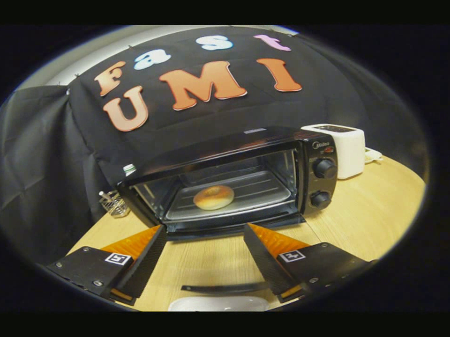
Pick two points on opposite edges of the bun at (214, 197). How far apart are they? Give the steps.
Real span ~ 7.5 cm
Endpoints: (194, 203), (234, 193)
Span in pixels = sqrt((234 - 194)**2 + (203 - 193)**2) = 41 px
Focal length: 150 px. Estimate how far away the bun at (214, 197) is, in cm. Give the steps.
Distance from the camera = focal length * real span / span in pixels = 150 * 7.5 / 41 = 27.4 cm
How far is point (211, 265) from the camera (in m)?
0.207
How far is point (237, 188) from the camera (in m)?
0.305
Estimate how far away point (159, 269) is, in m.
0.220
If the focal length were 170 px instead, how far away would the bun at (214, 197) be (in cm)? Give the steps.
Distance from the camera = focal length * real span / span in pixels = 170 * 7.5 / 41 = 31.1 cm
